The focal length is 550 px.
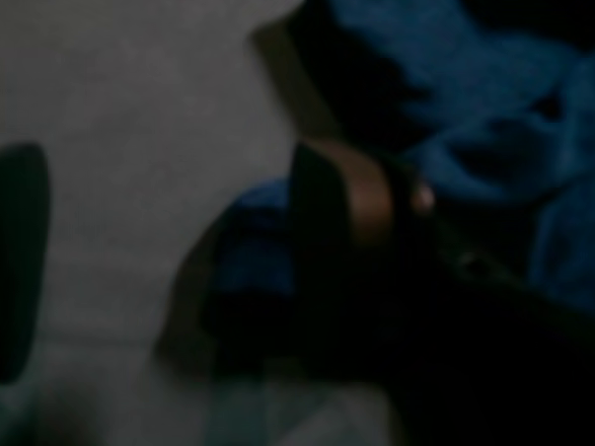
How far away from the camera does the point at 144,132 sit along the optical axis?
147 millimetres

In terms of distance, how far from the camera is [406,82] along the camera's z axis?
6.50 inches

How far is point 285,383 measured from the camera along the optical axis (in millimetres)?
163

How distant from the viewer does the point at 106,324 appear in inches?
5.45

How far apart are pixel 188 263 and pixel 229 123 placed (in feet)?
0.139

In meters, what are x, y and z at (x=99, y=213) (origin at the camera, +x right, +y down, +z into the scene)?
(-0.052, -0.003, 0.139)

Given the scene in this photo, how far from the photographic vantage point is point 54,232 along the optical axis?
0.436ft

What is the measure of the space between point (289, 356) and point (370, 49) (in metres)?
0.094

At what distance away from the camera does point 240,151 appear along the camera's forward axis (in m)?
0.161

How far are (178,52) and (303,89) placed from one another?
1.59 inches

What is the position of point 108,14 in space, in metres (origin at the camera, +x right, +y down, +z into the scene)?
(-0.051, -0.057, 0.144)

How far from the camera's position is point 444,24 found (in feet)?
0.587

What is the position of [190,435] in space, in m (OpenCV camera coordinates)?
(-0.030, 0.059, 0.148)

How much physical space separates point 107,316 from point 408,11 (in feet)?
0.420

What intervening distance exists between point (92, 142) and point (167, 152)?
21 millimetres

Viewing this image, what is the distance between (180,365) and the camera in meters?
0.148

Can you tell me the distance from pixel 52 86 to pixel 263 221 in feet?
0.223

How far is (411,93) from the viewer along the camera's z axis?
166 mm
